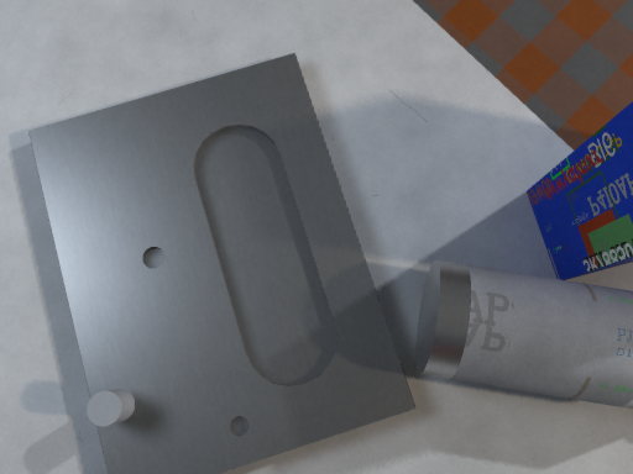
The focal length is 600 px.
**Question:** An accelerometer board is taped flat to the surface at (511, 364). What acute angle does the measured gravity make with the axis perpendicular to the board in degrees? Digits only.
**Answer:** 40

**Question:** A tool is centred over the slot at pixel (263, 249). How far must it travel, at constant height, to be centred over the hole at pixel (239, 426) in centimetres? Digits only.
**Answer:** 9.7

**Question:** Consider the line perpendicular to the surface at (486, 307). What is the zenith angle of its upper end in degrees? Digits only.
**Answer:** 11

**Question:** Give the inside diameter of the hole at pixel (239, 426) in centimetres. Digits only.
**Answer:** 1.0

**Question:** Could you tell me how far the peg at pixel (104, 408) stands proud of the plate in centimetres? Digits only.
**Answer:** 2.3

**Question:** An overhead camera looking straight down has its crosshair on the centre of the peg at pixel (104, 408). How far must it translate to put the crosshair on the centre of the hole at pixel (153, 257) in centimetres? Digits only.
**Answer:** 8.2

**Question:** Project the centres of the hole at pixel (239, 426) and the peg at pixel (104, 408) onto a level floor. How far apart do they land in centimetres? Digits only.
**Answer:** 6.6

